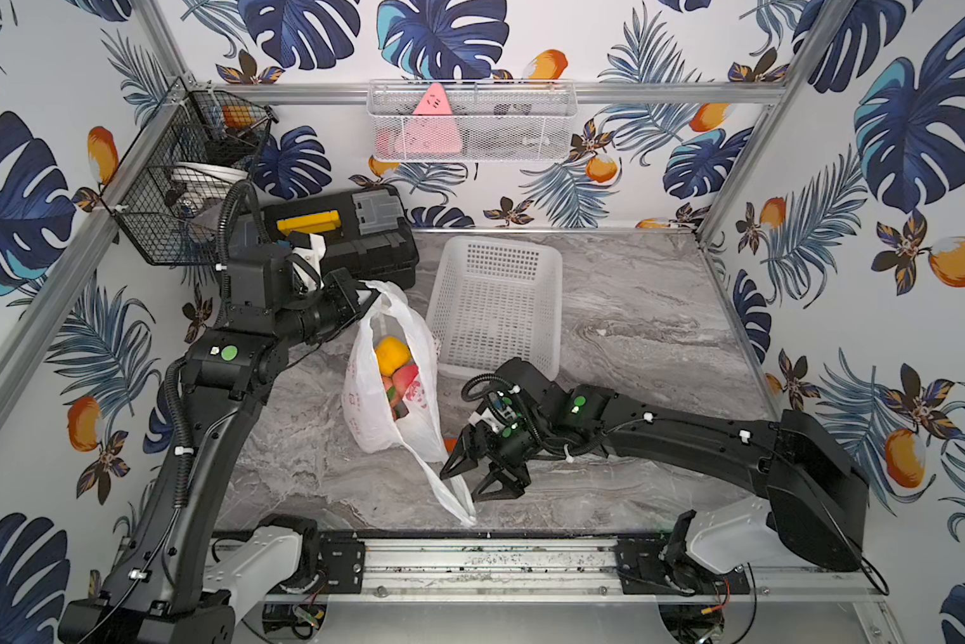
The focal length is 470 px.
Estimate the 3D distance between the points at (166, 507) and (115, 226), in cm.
50.4
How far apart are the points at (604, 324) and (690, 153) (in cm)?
44.1
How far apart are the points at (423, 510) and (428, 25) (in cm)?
86.5
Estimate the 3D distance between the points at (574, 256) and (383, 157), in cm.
54.4
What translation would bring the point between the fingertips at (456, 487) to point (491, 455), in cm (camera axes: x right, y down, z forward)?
4.9, -7.3, -6.7
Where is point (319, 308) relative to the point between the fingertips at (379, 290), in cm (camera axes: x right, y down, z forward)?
-5.6, 2.1, -11.4
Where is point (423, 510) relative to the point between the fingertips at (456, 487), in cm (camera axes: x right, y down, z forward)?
-5.7, 8.2, 9.8
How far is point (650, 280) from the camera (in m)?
1.147
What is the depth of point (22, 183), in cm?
60.0
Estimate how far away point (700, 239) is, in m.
1.247
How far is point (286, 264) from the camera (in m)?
0.522
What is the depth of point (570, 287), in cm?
113.1
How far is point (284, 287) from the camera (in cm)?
52.5
